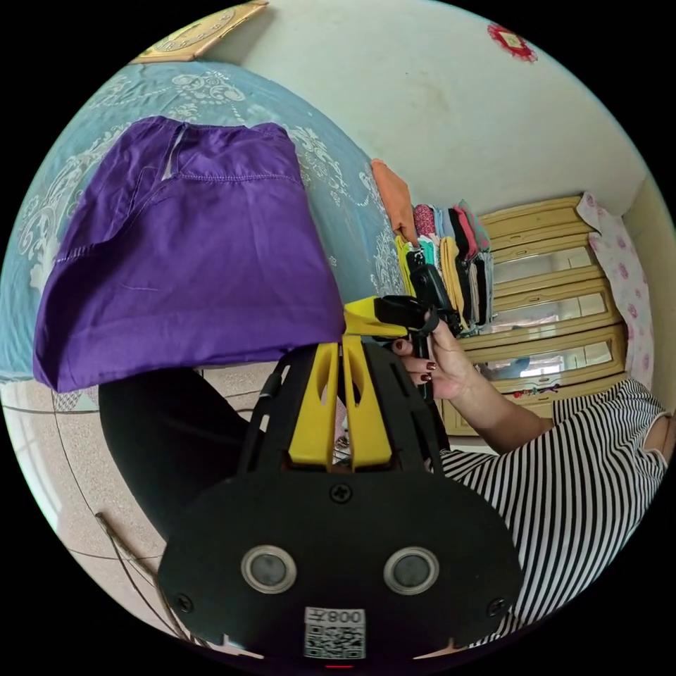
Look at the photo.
Which one is closer to the lens, point 415,173 or point 373,425, in this image? Format: JSON
=> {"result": "point 373,425"}
Is point 387,270 further back in the scene than point 396,504? Format: JSON
=> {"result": true}
Need the farther of point 370,227 and point 370,405 from the camera. Format: JSON
=> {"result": "point 370,227"}
If I'm looking through this camera, how far away is point 298,467, in cm? Round it. Format: JSON
=> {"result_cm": 6}
Compute the norm of the vector from point 415,173 to point 370,227. Give it in cm. Round it. Format: JSON
=> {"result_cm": 92}
What distance is there between point 298,467 and point 396,504, in cm? Round it. Format: JSON
=> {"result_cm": 4}
